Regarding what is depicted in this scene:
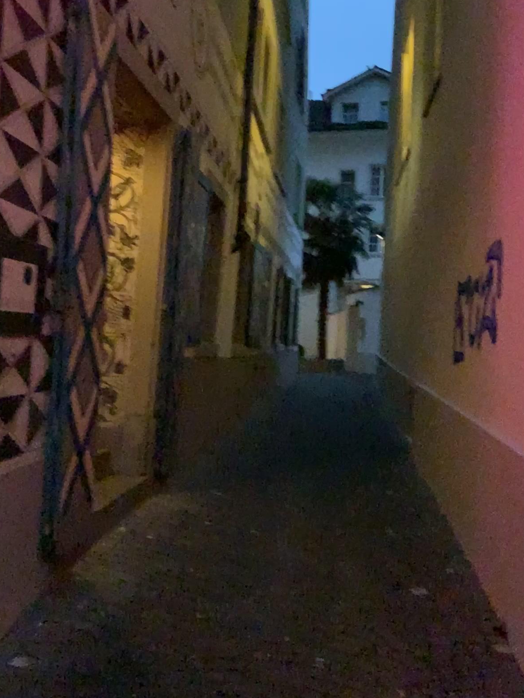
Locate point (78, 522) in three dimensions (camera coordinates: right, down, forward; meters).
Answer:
(-0.91, 0.86, 3.55)

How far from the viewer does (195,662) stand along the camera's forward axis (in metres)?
2.89

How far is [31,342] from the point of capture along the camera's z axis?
120 inches

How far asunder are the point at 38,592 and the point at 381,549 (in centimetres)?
201

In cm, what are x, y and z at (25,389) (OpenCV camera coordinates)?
(-101, 17, 300)

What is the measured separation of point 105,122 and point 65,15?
0.51 meters

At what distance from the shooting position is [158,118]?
4674 mm

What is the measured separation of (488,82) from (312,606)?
2.83 metres

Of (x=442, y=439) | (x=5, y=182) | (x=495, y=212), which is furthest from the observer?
(x=442, y=439)

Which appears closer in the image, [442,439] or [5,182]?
[5,182]

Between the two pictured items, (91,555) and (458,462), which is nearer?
(91,555)

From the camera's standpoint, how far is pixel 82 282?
341 cm

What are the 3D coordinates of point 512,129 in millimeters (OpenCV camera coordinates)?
(1242, -1092, 3473)

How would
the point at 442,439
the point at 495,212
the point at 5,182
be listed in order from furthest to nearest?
the point at 442,439 > the point at 495,212 > the point at 5,182

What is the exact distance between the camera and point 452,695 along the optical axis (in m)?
2.68

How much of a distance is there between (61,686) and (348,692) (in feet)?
3.48

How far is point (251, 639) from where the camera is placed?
3.11 meters

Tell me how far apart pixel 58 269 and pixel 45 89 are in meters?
0.80

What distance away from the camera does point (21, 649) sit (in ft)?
9.30

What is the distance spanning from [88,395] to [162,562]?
1058mm

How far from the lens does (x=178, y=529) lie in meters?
4.49

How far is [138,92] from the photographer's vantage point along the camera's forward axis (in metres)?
4.31

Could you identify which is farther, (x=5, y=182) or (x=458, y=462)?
(x=458, y=462)
